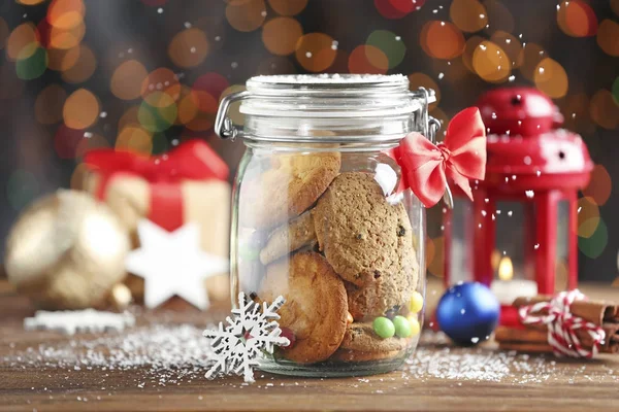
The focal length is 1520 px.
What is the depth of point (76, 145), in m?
1.284
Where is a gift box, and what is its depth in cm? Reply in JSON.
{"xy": [167, 198], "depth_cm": 106.6}
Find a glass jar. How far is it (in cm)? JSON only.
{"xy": [329, 218], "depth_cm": 82.0}
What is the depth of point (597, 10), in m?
1.188
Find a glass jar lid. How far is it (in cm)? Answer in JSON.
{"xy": [326, 109], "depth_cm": 84.0}
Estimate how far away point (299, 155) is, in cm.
84.4
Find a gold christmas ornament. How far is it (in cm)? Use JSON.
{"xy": [67, 252], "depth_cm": 100.2}
